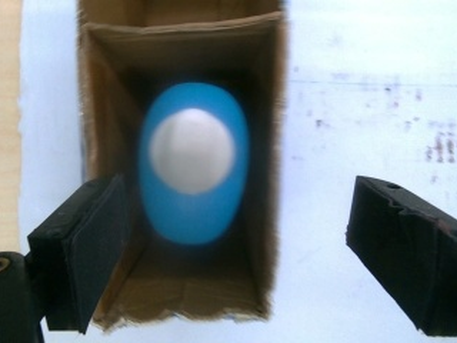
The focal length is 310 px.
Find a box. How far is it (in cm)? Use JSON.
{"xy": [157, 43], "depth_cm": 16.7}
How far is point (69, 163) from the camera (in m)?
0.32
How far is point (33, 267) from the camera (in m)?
0.07
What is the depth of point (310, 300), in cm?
32.6
